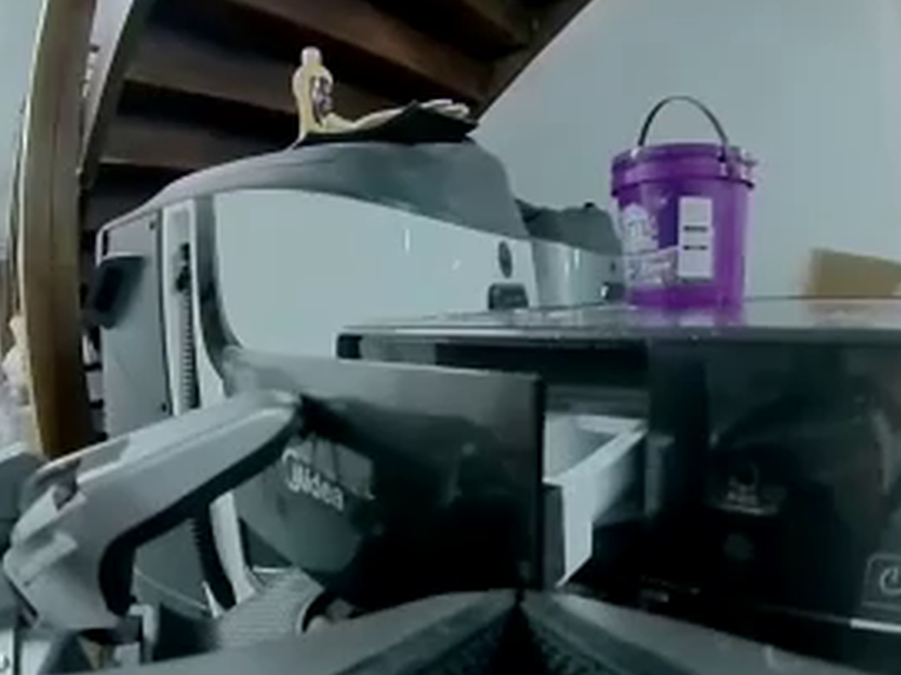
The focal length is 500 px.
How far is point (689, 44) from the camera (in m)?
1.43
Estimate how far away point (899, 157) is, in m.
1.24
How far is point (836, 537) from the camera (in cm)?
14.1
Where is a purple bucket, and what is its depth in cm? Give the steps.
Pixel: (683, 201)
Opposite edges: (616, 202), (749, 202)
Size in the image = 749 − 616 = 133 px
True size ≈ 14.7 cm
Depth = focal length × true size ÷ size in the image = 500 × 14.7 ÷ 133 = 55.3 cm
